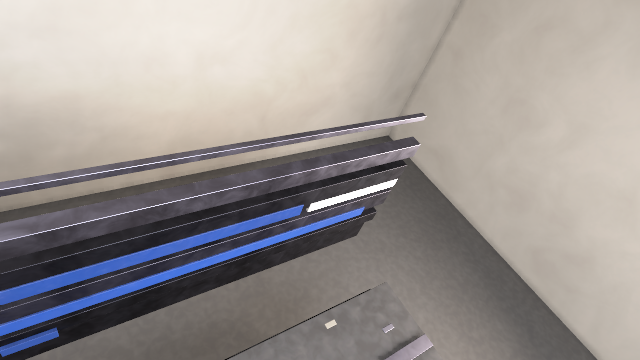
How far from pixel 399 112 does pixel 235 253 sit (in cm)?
279.8

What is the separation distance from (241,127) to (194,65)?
2.054 feet

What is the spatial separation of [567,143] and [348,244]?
5.220 ft

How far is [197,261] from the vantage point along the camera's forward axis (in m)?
1.150

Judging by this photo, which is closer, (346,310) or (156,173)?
(346,310)

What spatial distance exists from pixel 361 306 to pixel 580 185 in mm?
1925

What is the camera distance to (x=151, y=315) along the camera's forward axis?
6.747 feet

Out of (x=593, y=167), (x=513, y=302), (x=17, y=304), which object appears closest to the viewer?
(x=17, y=304)

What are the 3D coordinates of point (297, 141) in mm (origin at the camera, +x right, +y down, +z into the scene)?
(-61, -105, 1085)

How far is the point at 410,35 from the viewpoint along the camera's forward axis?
298.4 centimetres

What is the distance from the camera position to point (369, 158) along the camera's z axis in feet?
4.189

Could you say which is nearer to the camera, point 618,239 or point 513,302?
point 618,239

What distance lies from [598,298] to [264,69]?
2.653 metres

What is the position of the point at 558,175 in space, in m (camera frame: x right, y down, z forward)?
(1.615, -0.030, 2.692)

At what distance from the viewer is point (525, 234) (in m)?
2.967

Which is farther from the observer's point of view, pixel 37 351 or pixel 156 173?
pixel 156 173

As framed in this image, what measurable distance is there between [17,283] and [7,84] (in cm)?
134.7

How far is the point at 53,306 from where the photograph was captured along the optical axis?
95.2cm

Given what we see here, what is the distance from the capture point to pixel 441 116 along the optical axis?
3355 millimetres

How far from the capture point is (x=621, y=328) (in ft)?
8.436

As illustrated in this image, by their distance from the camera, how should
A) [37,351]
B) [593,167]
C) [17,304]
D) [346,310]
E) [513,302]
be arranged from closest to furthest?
1. [17,304]
2. [37,351]
3. [346,310]
4. [593,167]
5. [513,302]

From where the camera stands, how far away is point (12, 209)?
2.229 metres

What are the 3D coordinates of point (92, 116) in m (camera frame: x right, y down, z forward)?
(-1.190, -0.332, 2.081)
